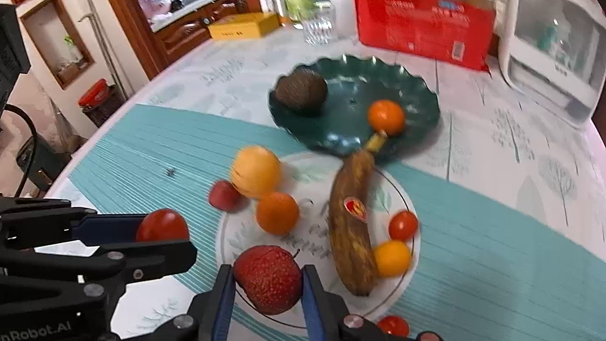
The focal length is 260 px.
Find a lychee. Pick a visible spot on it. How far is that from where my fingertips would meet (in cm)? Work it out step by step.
Where the fingertips would meet: pixel (269, 275), depth: about 12.9 cm
Lychee: pixel (268, 278), depth: about 10.4 cm
Ahead = object depth - fingertip depth = 10.4 - 12.9 = -2.5 cm
Right of the fingertips: about -0.1 cm
Down from the fingertips: about -0.6 cm
Straight-line distance = sqrt(ahead^2 + right^2 + down^2) = sqrt((-2.5)^2 + (-0.1)^2 + (-0.6)^2) = 2.6 cm
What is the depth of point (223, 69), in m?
0.497
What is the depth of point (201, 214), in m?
0.288
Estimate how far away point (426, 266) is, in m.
0.199
